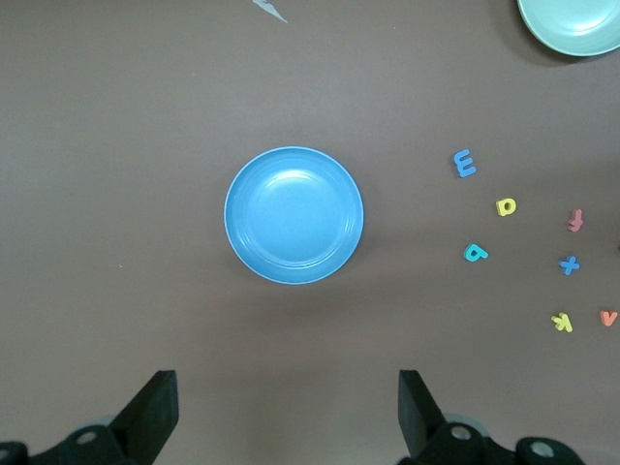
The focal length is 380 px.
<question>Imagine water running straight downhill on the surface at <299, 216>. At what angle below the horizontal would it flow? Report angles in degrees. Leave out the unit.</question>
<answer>0</answer>
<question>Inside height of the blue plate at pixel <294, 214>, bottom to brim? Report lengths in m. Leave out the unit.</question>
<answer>0.019</answer>
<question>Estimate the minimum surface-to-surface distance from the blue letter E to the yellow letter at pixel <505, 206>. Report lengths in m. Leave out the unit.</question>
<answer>0.057</answer>
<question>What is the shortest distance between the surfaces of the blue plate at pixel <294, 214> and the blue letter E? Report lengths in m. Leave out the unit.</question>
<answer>0.147</answer>
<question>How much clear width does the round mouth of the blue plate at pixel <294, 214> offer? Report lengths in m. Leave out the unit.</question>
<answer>0.186</answer>
